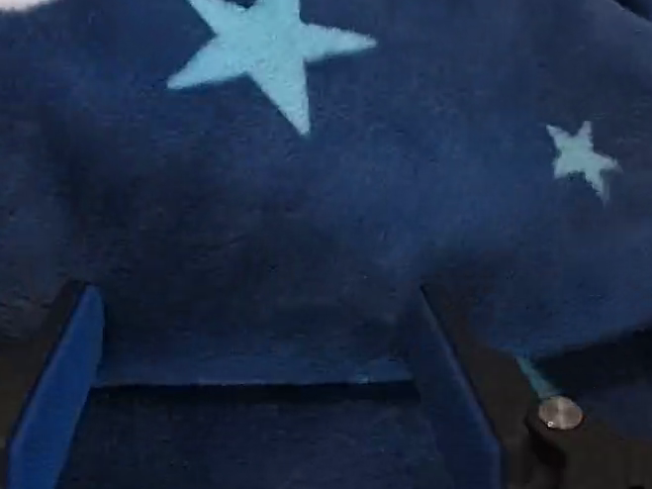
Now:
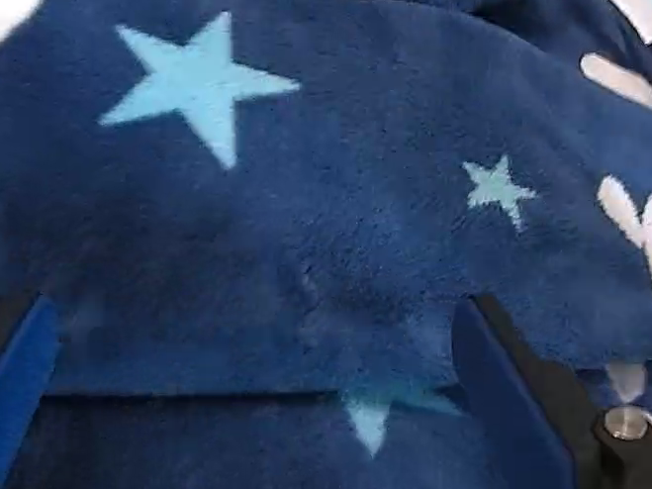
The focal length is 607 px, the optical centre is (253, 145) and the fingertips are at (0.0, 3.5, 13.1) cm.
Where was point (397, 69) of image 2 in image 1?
[475, 27]
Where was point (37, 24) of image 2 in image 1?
out of view
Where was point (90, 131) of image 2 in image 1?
[155, 95]
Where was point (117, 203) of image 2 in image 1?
[183, 171]
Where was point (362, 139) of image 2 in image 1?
[441, 101]
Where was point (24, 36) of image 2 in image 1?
out of view
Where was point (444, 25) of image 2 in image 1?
out of view
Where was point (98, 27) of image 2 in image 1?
out of view
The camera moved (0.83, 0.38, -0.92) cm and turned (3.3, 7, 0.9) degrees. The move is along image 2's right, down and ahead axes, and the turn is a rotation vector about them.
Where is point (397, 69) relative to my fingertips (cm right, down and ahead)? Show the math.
Match in image 1: (475, 27)
Lens distortion: too large to triangulate
Depth by eye ≈ 18.8 cm
Right of the camera = (x − centre x) × depth / focal length = (397 − 253) × 18.8 / 607 = 4.5 cm
Down from the camera = (y − centre y) × depth / focal length = (69 − 145) × 18.8 / 607 = -2.4 cm
Offset = (right, down, depth) − fingertips = (4.5, -2.4, 18.8) − (0.0, 3.5, 13.1) = (4.5, -5.9, 5.7) cm
Between the fingers? no
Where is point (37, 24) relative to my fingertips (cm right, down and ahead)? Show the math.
Match in image 1: out of view, so can't triangulate
Depth by eye ≈ 15.5 cm
Right of the camera ≈ -5.9 cm
Down from the camera ≈ -3.3 cm
Offset = (right, down, depth) − fingertips = (-5.9, -3.3, 15.5) − (0.0, 3.5, 13.1) = (-5.9, -6.8, 2.4) cm
Between the fingers? no
